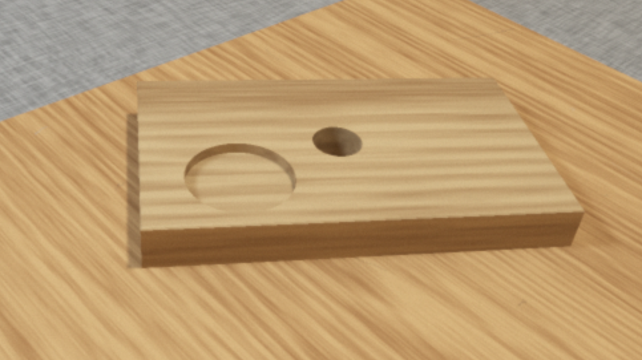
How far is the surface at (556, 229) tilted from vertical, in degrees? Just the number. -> 0
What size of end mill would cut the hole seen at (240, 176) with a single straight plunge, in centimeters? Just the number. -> 4.1
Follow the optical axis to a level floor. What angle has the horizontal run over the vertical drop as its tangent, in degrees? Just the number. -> 52
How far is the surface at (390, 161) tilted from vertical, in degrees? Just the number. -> 90
